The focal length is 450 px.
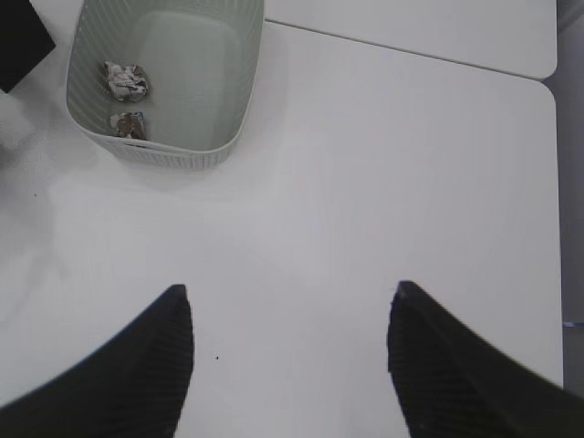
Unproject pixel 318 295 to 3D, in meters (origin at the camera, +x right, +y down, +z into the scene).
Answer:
(0.025, 0.095, 0.454)

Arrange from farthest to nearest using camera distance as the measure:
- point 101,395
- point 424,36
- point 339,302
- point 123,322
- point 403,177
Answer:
point 424,36
point 403,177
point 339,302
point 123,322
point 101,395

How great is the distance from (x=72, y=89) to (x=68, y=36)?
0.138 m

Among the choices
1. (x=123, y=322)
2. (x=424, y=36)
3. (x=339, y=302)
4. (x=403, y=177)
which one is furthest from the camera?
(x=424, y=36)

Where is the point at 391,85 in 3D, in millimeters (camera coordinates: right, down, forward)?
(114, -136, 527)

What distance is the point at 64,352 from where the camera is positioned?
405 millimetres

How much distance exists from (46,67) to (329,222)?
0.336 meters

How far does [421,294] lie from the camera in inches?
4.26

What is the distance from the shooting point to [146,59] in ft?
1.596

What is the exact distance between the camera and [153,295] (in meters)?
0.429

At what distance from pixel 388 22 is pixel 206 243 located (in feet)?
1.128

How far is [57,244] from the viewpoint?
427 mm

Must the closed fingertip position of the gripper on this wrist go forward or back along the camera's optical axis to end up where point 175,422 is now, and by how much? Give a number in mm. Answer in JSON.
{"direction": "back", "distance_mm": 18}

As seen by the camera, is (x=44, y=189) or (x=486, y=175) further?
(x=486, y=175)

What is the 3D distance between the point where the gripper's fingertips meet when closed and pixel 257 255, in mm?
336

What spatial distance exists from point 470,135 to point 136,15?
0.397m

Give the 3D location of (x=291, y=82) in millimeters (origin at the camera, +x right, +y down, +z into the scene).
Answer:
(-3, -135, 508)

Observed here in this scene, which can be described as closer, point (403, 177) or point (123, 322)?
point (123, 322)

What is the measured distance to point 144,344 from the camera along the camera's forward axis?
3.39 inches

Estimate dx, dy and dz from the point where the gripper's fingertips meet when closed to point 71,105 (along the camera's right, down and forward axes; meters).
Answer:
(-0.184, -0.106, 0.255)

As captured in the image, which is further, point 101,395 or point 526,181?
point 526,181

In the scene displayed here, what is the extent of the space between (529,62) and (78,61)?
515mm

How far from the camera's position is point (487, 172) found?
52.0 centimetres

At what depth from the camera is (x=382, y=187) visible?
1.621 ft

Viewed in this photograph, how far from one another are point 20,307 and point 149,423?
395 millimetres

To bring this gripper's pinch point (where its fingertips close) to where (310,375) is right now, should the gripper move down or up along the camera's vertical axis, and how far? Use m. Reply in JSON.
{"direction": "down", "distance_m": 0.142}

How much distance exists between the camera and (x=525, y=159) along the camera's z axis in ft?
1.744
